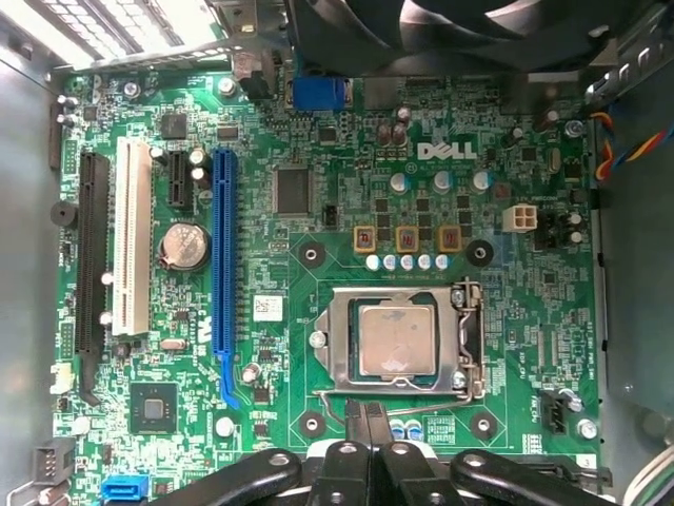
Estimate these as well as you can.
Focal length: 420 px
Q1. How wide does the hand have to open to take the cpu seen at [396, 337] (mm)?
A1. Approximately 32 millimeters

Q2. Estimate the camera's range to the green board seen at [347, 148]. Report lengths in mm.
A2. Approximately 190 millimeters

